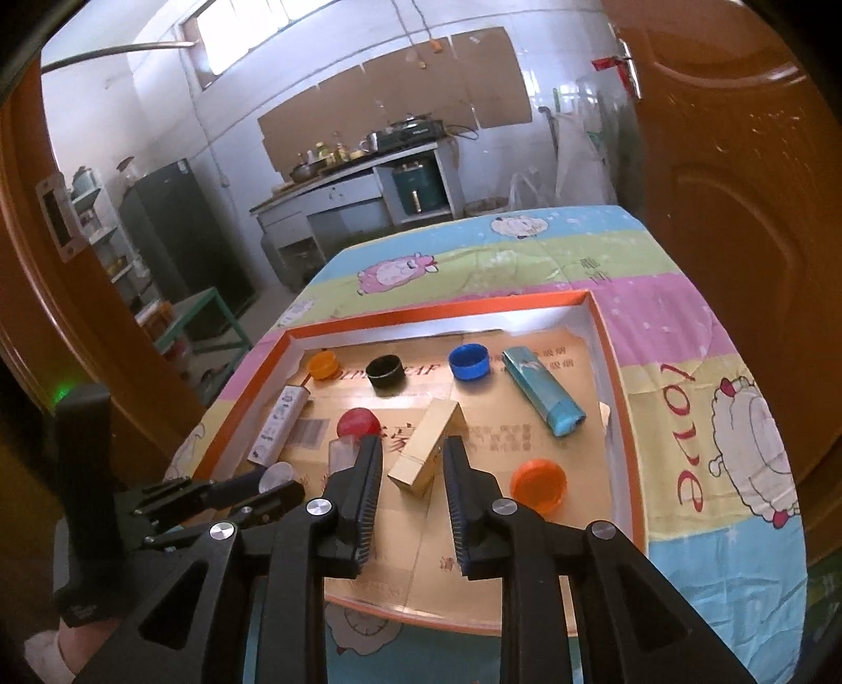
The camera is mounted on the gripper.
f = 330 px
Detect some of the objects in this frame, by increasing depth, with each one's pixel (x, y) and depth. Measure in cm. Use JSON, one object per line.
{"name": "orange bottle cap", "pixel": [540, 485], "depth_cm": 15.0}
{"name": "wooden block", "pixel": [414, 470], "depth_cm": 17.3}
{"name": "teal tube", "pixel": [553, 403], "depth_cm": 17.7}
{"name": "white glue tube", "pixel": [266, 450], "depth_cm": 22.7}
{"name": "blue bottle cap", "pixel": [469, 362], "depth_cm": 23.5}
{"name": "black bottle cap", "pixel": [387, 371], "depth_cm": 26.4}
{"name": "orange bottle cap", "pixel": [324, 365], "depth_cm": 29.4}
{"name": "black gas stove", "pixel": [413, 131], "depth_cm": 123.6}
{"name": "black refrigerator", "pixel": [166, 214], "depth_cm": 171.5}

